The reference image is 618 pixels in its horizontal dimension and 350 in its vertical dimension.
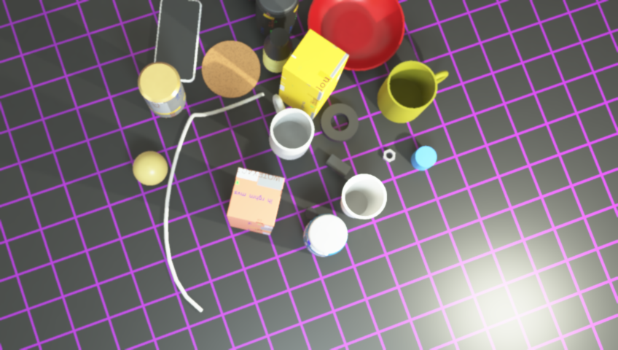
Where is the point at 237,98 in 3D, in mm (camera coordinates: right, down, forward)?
(-125, -134, 1360)

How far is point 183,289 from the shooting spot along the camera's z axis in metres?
1.304

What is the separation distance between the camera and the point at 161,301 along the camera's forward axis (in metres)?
1.304

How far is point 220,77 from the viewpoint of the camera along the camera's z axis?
135.8 cm

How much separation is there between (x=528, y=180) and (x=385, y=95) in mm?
306

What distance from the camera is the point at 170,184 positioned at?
1.326 m

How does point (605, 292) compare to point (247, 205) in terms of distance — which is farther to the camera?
point (605, 292)

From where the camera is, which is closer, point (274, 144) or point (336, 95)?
point (274, 144)

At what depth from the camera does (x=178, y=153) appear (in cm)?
133.6

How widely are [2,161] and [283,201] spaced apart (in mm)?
478

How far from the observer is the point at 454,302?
1.340 m

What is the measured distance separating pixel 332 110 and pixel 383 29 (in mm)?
177

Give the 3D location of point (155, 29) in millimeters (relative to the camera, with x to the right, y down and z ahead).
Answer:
(-268, -254, 1365)

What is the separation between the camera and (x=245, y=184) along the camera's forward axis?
1.121 metres

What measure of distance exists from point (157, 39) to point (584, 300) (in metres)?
0.869

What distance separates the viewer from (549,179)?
1.383m
